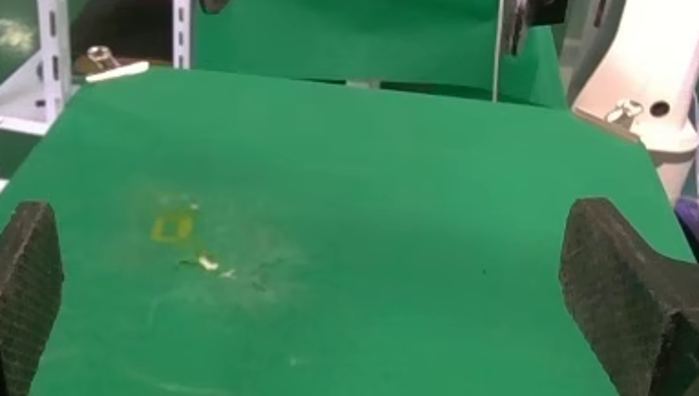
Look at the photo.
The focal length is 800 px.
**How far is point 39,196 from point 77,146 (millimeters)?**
85

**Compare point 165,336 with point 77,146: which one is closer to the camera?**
point 165,336

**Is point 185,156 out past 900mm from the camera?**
no

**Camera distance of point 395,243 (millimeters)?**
670

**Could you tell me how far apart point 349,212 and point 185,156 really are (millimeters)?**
166

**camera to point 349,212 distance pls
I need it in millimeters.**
697

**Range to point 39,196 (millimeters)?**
659

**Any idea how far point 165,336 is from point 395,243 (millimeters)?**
213

